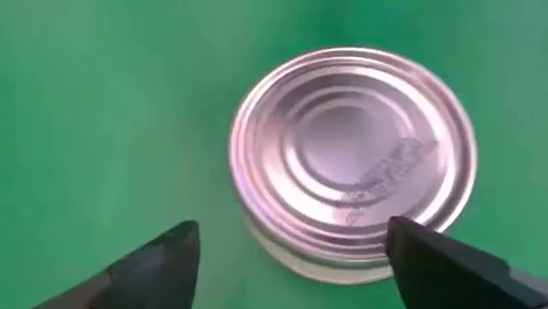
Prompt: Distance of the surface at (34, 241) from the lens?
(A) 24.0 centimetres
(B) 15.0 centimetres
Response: B

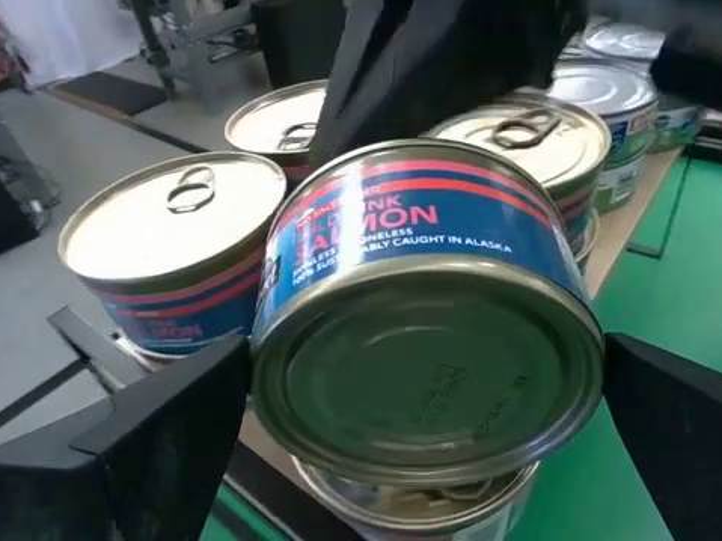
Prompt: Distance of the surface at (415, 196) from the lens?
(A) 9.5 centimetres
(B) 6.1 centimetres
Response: A

